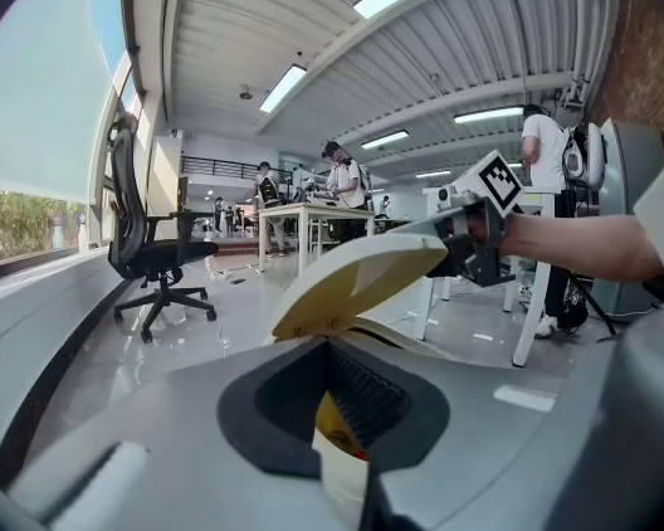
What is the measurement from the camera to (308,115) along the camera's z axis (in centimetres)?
307.0

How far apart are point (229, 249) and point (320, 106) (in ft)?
10.838

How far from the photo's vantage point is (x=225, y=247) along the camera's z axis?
342.4 cm

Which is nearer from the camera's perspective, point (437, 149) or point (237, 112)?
point (237, 112)

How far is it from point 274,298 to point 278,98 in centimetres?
280.0

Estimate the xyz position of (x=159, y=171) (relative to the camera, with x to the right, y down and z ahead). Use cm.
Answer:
(-233.2, -121.0, 179.1)

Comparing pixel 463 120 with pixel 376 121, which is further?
pixel 376 121

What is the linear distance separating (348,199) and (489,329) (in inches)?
80.30

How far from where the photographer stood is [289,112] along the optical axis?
2953mm

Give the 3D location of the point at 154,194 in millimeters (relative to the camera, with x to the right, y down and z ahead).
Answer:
(-2381, -896, 1826)

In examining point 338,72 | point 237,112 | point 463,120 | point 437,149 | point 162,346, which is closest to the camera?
point 162,346

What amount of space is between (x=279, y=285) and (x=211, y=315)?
82.4 cm

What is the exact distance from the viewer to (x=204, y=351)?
2.465ft

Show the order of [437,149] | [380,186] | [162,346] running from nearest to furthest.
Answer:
[162,346] < [437,149] < [380,186]

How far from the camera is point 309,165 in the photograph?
5405 millimetres

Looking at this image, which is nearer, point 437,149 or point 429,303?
point 429,303

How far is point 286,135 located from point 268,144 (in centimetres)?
71.3

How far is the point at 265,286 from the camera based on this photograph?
1.748 meters

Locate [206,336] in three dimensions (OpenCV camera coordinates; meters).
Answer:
(-0.652, 0.391, 0.869)

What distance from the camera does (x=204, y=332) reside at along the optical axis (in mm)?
899

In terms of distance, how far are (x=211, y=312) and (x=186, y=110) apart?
409.2 cm

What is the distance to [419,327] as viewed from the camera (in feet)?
3.007

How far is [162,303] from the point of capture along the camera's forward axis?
878 millimetres
